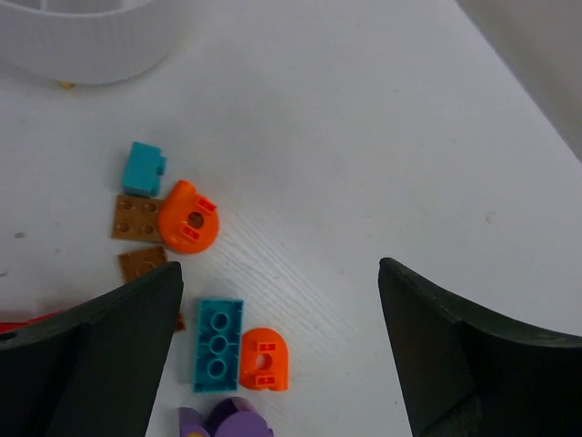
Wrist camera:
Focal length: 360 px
Which half of the photo would you search to find the part of the round white divided dish seen at (77, 41), left or right?
(1) left
(2) right
(1) left

Which way should the round white divided dish seen at (77, 41) slide to reach the nearer side edge of the photo, right or left?
(1) right
(2) left
(2) left

